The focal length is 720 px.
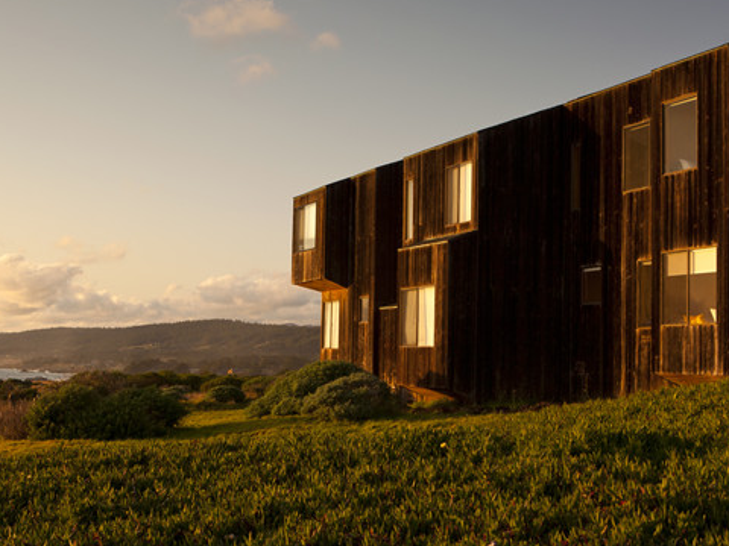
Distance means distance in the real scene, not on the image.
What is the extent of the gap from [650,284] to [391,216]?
435 inches

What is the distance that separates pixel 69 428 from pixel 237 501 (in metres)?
10.1

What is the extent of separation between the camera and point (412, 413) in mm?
19612

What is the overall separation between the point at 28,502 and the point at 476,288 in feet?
50.5

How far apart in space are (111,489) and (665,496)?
6225 mm

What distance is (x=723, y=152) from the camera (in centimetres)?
1742

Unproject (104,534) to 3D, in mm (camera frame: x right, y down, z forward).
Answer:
(-2610, 2632, 6930)

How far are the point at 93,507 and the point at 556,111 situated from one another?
18.5m

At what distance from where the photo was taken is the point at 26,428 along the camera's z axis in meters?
17.0

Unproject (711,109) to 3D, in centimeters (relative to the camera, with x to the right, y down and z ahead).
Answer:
(798, -378, 1779)

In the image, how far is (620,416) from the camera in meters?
11.9

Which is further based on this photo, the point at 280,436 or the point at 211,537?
the point at 280,436

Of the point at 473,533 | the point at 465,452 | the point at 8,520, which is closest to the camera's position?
the point at 473,533

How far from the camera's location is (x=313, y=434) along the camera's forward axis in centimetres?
1298

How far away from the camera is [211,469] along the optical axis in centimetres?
982

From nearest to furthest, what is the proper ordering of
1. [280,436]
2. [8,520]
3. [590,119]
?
[8,520], [280,436], [590,119]

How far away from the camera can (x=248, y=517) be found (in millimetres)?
7309

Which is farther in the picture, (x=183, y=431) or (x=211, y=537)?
(x=183, y=431)

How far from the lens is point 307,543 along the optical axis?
648 centimetres

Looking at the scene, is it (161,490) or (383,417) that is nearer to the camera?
(161,490)

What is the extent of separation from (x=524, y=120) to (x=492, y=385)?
806 cm

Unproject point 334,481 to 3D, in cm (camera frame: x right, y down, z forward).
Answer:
(-36, 249, 854)

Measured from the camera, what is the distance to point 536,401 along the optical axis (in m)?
21.1
